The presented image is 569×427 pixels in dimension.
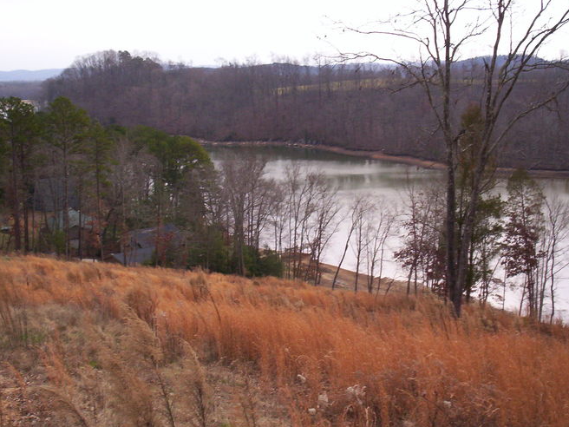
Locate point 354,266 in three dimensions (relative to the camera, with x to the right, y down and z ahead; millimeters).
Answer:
(4347, 3322, 30240)

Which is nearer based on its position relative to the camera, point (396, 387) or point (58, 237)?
point (396, 387)

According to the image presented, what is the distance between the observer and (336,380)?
12.2 ft

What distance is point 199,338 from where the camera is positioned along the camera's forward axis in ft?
16.1

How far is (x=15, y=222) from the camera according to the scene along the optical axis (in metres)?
24.0

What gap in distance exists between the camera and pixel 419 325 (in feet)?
18.2

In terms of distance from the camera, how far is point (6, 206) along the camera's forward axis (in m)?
26.7

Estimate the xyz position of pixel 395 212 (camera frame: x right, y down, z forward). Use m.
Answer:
(6.68, -0.09, 29.30)

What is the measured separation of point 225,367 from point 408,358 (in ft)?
5.40

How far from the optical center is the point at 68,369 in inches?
160

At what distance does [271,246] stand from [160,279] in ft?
77.8

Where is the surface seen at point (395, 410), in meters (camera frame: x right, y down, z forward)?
(0.74, 1.31, 3.28)

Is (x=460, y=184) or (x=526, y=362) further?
(x=460, y=184)

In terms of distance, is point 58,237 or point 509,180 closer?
point 509,180

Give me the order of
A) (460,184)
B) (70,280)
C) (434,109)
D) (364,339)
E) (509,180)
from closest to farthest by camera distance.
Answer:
1. (364,339)
2. (434,109)
3. (70,280)
4. (460,184)
5. (509,180)

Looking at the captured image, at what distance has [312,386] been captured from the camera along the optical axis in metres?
3.61

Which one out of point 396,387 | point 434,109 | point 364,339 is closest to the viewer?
point 396,387

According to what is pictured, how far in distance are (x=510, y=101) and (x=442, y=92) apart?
346cm

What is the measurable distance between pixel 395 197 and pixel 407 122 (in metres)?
31.7

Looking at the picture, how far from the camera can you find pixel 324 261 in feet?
99.8

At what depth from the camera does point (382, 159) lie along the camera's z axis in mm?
57532

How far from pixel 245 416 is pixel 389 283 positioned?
2284cm

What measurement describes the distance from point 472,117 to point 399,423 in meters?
13.1
